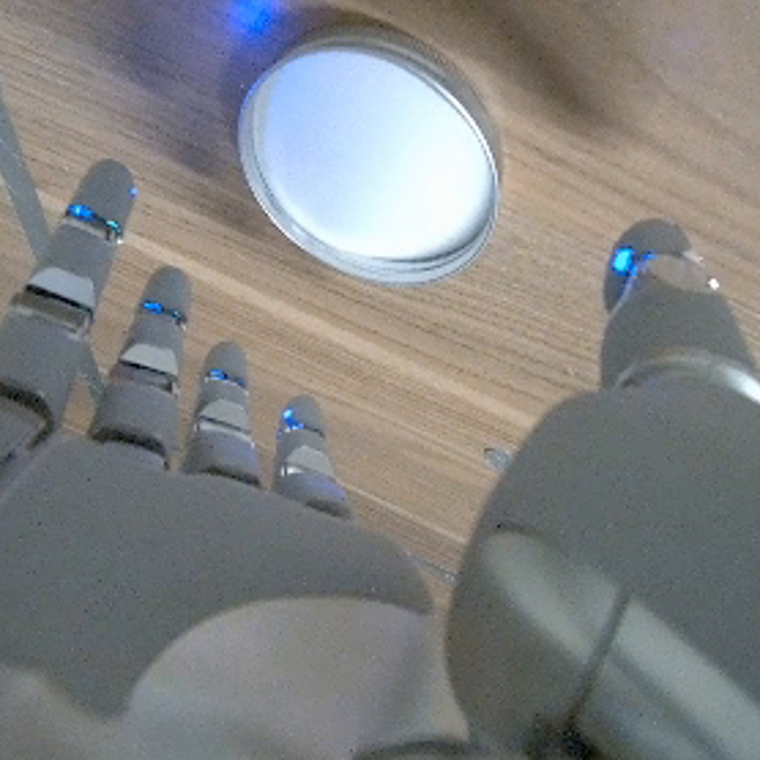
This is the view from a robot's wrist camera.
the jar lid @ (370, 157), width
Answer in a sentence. The breadth of the jar lid @ (370, 157) is about 3.2 inches.
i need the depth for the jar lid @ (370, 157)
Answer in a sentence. The camera's distance to the jar lid @ (370, 157) comes out to 7.2 inches.
